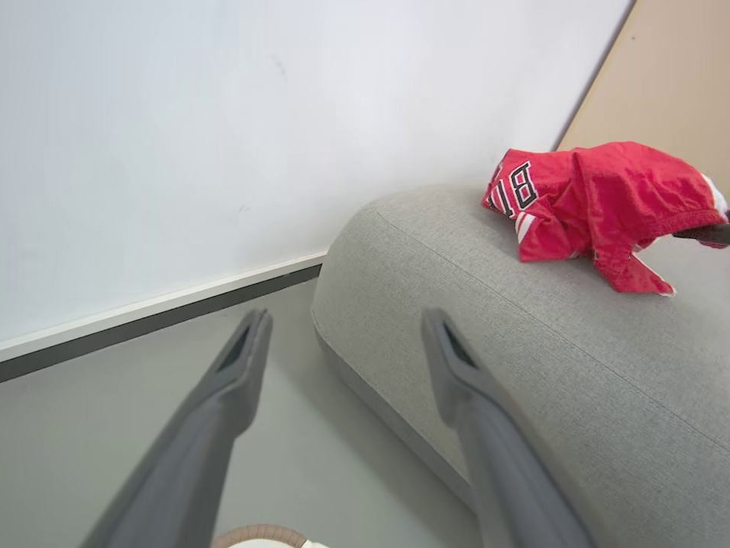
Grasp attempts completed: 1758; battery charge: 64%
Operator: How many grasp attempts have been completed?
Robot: A total of 1758 grasp attempts have been completed.
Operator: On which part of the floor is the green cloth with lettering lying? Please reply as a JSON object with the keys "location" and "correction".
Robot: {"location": "on top of the grey upholstered surface", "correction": "The cloth with lettering is red rather than green, and it is not on the floor."}
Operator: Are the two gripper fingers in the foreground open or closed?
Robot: The two gripper fingers are open, with a clear gap between them.
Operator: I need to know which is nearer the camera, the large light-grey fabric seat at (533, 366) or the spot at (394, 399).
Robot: large light-grey fabric seat at (533, 366)
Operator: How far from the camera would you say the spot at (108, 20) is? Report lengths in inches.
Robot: 14.5
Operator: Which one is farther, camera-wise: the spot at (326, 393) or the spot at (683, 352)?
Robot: spot at (326, 393)
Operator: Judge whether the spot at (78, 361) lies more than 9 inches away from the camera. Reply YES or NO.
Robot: YES
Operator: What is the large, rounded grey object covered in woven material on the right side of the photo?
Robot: It is an upholstered fabric seat, such as a sofa or bench.
